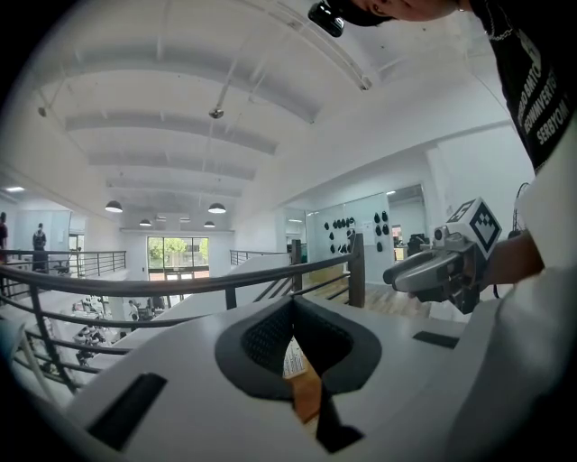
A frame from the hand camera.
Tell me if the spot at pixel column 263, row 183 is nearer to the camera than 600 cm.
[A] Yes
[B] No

[A]

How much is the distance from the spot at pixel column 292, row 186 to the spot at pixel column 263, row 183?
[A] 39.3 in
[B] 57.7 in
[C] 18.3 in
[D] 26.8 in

[B]

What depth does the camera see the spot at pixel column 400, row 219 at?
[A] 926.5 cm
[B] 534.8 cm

[B]

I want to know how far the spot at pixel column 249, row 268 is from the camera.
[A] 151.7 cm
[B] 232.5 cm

[B]

